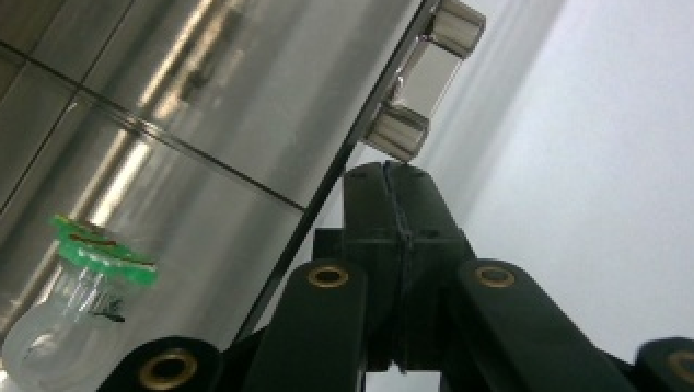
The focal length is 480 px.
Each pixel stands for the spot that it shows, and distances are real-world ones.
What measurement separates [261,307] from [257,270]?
1.1cm

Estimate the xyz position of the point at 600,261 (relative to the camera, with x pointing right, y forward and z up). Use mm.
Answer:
(77, 142, -20)

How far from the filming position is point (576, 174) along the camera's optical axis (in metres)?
0.146

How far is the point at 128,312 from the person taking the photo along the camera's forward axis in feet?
0.461

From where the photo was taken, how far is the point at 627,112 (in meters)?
0.149

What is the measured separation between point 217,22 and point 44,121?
0.063 m

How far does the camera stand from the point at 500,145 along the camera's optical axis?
0.148 meters

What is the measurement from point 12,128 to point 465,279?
0.150 metres

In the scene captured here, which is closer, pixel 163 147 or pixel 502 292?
pixel 502 292

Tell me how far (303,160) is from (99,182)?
6.4cm

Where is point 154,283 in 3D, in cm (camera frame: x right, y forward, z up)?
(-5.8, 14.2, -2.7)

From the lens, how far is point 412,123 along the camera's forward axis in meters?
0.117

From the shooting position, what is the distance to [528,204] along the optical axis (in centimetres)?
14.5

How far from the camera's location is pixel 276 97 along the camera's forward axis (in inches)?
5.98

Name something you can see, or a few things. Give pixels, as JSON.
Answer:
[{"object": "silver drawer handle", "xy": [425, 73]}]

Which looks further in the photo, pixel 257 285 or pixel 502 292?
pixel 257 285

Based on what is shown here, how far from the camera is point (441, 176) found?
0.147m
